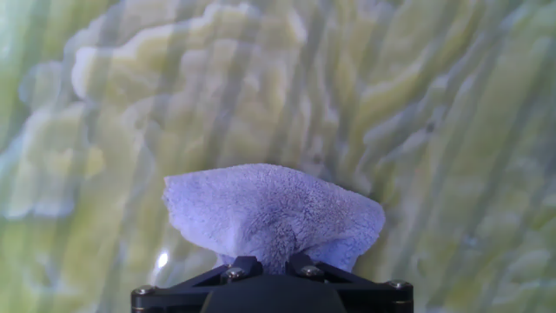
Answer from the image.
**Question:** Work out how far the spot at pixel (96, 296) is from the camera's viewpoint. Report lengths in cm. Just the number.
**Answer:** 27.6

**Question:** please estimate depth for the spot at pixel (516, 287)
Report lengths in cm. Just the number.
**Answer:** 31.2

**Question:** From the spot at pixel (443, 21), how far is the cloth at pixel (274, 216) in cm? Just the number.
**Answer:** 17.4

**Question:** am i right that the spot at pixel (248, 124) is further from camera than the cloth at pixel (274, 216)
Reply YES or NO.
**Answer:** YES

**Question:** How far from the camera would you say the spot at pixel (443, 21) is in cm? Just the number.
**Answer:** 25.8

